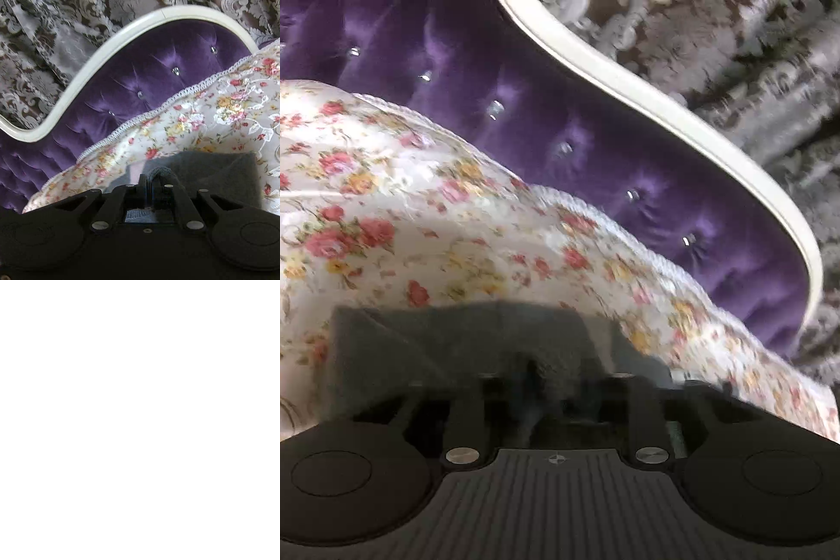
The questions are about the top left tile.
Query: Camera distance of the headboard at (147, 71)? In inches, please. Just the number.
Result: 12.4
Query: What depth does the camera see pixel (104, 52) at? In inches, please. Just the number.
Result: 12.8
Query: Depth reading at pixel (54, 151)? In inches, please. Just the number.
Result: 18.6
